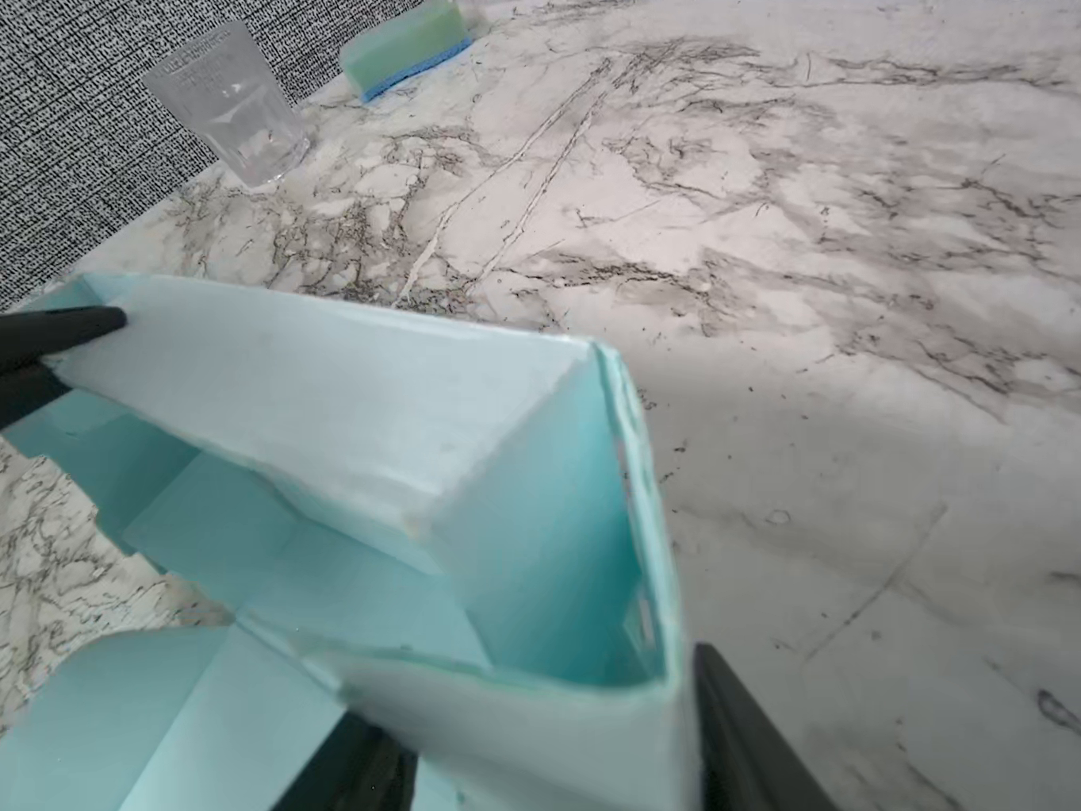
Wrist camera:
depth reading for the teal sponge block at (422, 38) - 18.3 inches
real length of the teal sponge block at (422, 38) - 4.4 inches
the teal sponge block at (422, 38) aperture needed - 1.9 inches
